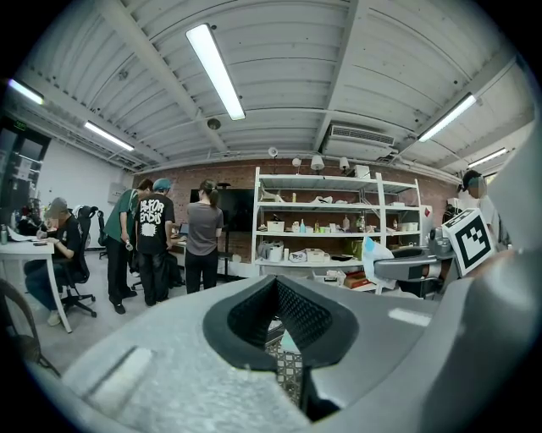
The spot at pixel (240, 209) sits 1989 mm from the camera.
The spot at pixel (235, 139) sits 2412 mm from the camera.
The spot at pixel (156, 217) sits 1123 mm from the camera.
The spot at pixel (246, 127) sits 2070 mm from the camera.
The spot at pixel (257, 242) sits 2208 mm from the camera.
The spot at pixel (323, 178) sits 1762 mm from the camera.
